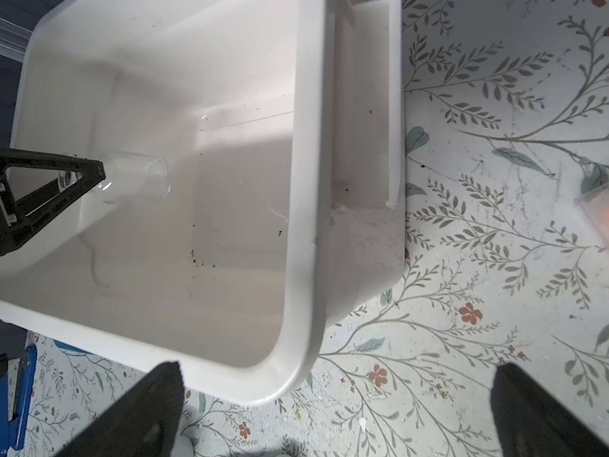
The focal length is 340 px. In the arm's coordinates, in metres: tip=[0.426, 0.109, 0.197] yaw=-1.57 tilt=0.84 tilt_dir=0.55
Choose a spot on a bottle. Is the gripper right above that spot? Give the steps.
Bottle: pixel (133, 178)
Spot straight below the gripper: (459, 311)
Gap right in the picture ≈ -0.270 m
Gap up in the picture ≈ 0.109 m
Picture right, in the arm's axes = (cos(yaw), sin(yaw)) = (cos(-1.57), sin(-1.57)) = (0.001, -1.000)
Picture up, in the arm's axes = (-sin(yaw), cos(yaw)) = (1.000, 0.001)
Move = gap right · picture right + gap up · picture up = -0.270 · (0.001, -1.000) + 0.109 · (1.000, 0.001) = (0.109, 0.270) m
Goal = tip + move = (0.426, 0.109) + (0.109, 0.270) = (0.535, 0.379) m
Length of the move = √(0.109² + 0.270²) = 0.291 m
Lined up (within 0.02 m)? 0.291 ≥ 0.02, so no
